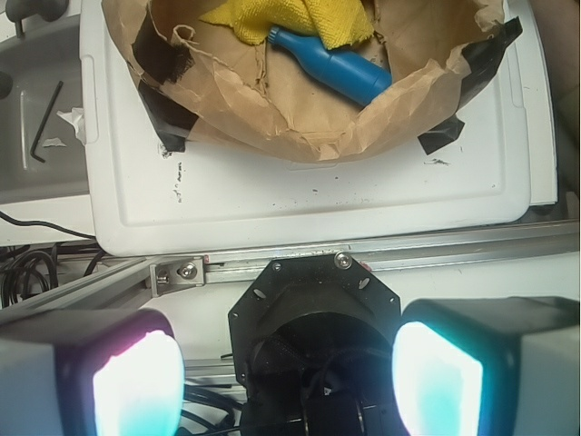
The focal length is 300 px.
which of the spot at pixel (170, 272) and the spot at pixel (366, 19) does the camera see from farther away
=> spot at pixel (170, 272)
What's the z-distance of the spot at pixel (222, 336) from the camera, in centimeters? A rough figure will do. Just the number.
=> 30
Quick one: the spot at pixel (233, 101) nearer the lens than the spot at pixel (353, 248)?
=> Yes.
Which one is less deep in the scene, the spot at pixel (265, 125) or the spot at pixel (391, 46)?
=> spot at pixel (265, 125)
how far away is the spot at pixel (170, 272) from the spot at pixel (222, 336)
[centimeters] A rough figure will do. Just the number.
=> 8
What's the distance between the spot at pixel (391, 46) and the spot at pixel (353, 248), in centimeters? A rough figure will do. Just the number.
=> 18
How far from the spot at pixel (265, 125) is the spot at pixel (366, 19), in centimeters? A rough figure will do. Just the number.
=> 15
